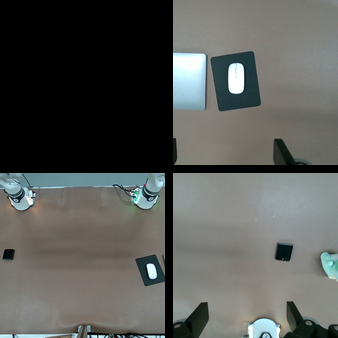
### Please estimate how far the mouse at (236, 78) lies ahead of the gripper tips along its pointing axis. [inches] A rough figure will do.
18in

### Before approaching the mouse at (236, 78), how far must I move horizontally and vertically to be lined up (inches)? A rough figure will do.
right by 1in / up by 2in

